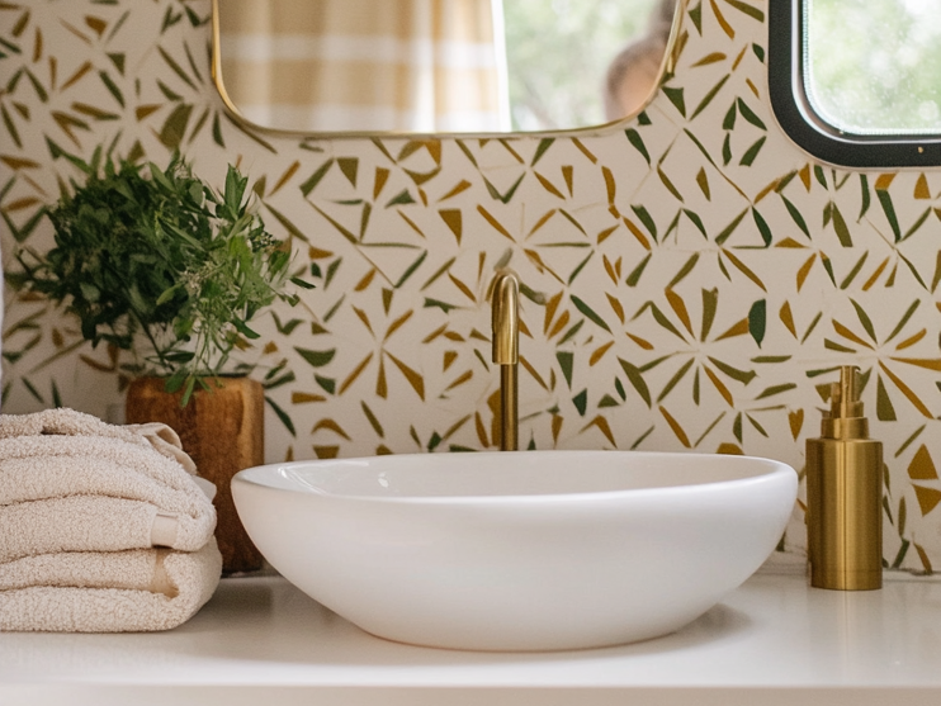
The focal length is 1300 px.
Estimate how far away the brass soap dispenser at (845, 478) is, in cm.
129.8
